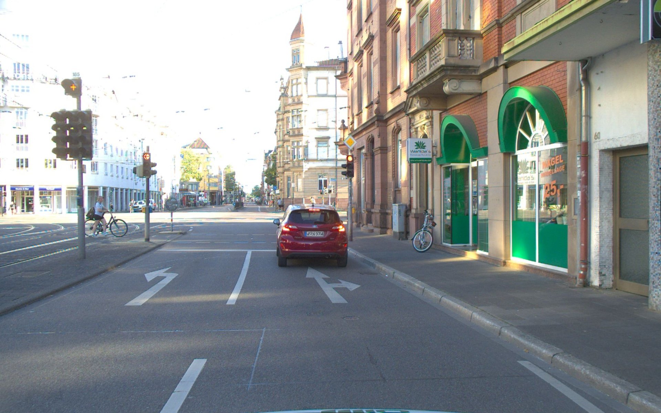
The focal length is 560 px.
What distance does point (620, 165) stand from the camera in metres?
9.10

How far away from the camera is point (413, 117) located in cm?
1933

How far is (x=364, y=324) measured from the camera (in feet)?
23.7

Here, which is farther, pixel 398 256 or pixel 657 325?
pixel 398 256

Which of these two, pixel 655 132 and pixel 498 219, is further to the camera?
pixel 498 219

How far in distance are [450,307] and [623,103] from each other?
405cm

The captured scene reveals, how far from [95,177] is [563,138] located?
242 ft

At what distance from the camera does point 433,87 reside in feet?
49.1

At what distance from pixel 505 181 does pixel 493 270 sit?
2.03 metres

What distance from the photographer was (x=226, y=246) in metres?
18.5

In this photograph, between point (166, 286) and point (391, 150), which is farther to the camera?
point (391, 150)

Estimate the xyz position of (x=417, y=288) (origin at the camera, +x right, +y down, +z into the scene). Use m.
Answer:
(1.50, 1.50, 10.19)

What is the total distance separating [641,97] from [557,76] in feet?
7.51

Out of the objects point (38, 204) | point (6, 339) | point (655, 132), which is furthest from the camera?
point (38, 204)

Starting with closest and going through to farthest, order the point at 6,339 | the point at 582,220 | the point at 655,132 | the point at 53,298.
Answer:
the point at 6,339 → the point at 655,132 → the point at 53,298 → the point at 582,220

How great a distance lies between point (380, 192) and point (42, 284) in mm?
15881

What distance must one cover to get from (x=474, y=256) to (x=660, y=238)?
22.2ft

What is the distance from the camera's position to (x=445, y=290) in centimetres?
913

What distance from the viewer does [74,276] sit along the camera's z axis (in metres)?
10.6

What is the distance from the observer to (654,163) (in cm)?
743

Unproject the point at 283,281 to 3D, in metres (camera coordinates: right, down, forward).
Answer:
(-1.03, 1.47, 10.88)

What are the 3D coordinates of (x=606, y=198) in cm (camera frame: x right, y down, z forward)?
(449, -7, 921)

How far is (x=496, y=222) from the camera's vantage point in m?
12.8
